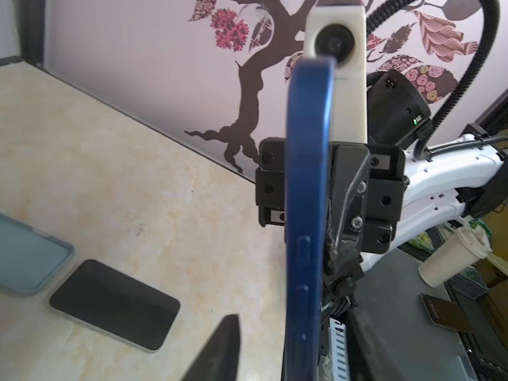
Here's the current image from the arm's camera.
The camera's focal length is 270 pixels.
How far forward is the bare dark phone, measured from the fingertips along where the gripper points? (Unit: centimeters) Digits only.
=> 18.5
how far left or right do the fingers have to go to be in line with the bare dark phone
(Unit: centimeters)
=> left 23.6
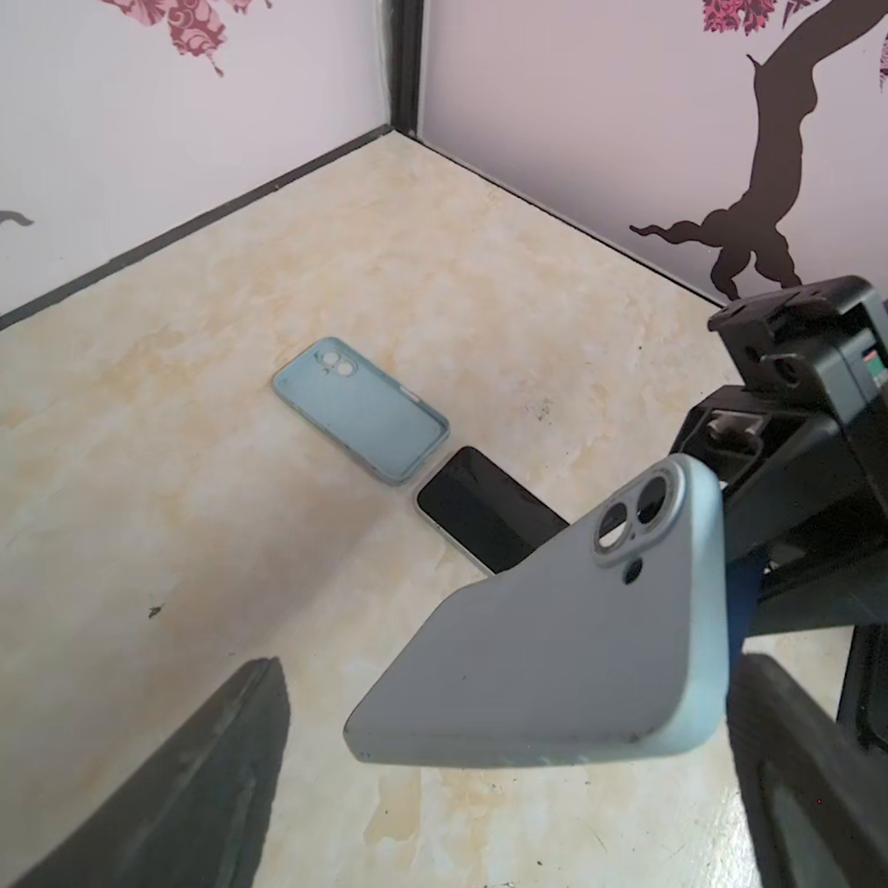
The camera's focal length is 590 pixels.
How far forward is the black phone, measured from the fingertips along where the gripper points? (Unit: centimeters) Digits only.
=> 30.3
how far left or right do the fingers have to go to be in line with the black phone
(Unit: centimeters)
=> left 1.1
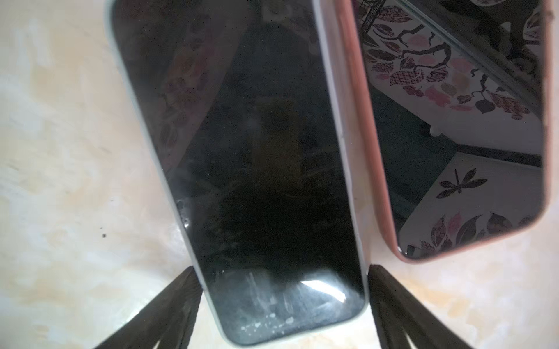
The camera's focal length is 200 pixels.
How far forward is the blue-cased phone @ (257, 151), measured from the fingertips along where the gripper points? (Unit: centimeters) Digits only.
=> 0.7
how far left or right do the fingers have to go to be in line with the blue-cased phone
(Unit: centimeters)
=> left 0.9
